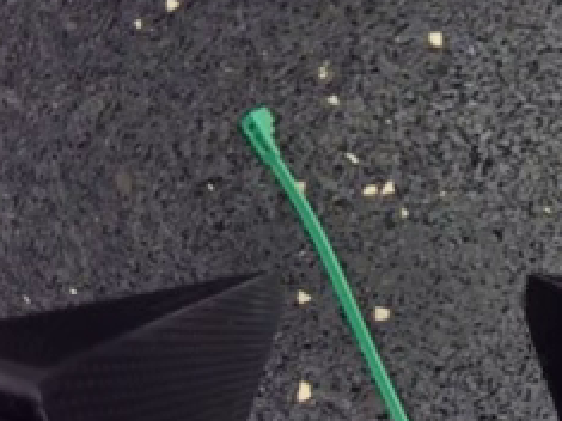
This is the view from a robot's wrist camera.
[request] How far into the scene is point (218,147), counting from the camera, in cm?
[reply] approx. 15.8 cm
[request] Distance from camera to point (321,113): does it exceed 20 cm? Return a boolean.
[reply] false
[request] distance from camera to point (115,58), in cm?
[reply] approx. 16.2 cm
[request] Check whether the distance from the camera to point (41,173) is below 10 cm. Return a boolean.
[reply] false
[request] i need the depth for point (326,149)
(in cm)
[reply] approx. 15.4 cm
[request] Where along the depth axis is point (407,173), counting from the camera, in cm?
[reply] approx. 15.1 cm
